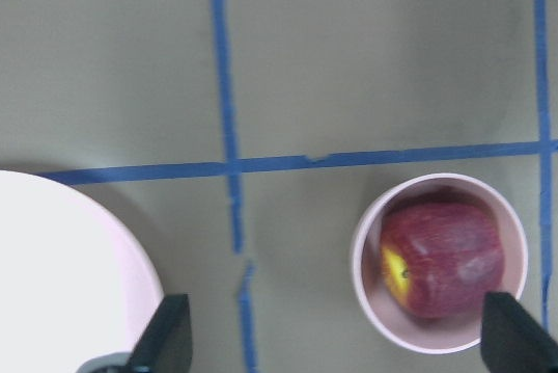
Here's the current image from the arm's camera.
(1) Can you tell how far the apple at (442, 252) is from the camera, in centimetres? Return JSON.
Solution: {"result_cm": 30.1}
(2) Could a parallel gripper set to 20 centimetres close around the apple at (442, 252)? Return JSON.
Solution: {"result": true}
